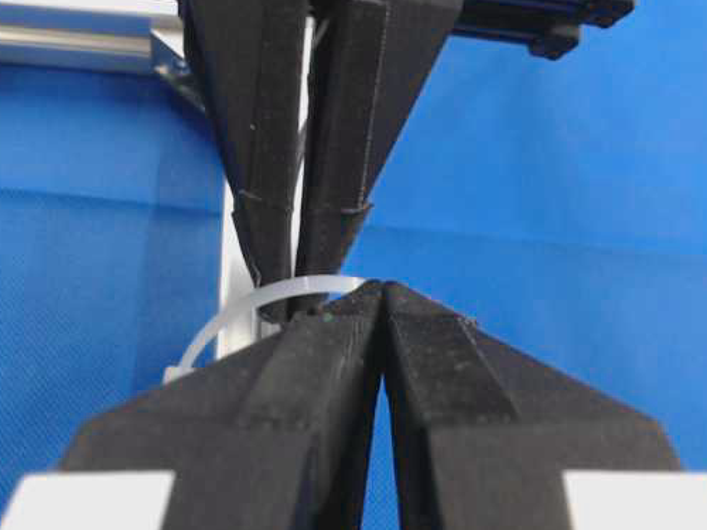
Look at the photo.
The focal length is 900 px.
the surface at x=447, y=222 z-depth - 0.322 m
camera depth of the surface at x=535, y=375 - 0.091 m
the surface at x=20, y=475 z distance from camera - 0.238 m
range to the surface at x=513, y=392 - 0.084 m
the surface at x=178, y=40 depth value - 0.323 m
